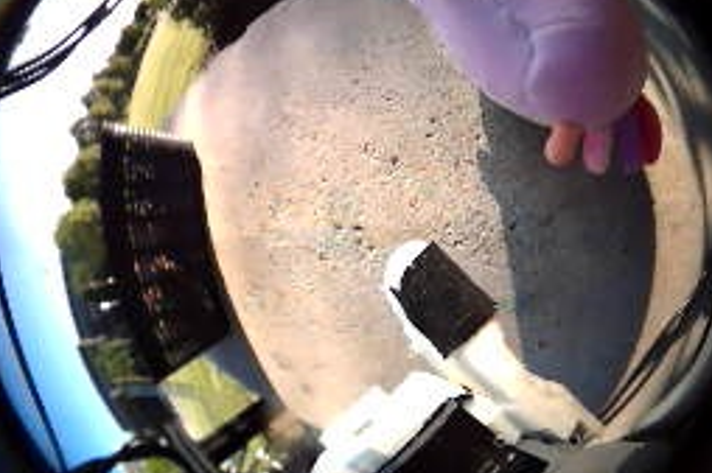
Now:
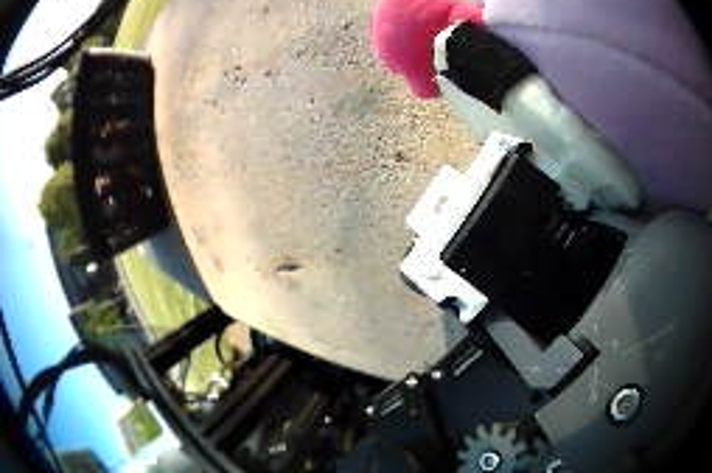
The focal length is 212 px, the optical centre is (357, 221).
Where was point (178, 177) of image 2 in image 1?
[252, 303]
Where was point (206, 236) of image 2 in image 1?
[294, 366]
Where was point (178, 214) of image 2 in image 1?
[248, 332]
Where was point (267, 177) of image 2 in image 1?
[399, 348]
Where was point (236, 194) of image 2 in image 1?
[354, 350]
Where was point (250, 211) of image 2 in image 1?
[372, 367]
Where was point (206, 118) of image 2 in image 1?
[305, 266]
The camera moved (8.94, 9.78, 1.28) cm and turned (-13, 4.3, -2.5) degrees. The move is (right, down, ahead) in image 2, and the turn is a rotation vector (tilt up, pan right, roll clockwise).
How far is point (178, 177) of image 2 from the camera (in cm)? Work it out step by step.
In image 1: (252, 303)
Lens distortion: too large to triangulate
Depth by eye ≈ 22.2 cm
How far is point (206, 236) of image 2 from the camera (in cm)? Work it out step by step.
In image 1: (294, 366)
Lens distortion: too large to triangulate
Depth by eye ≈ 22.9 cm
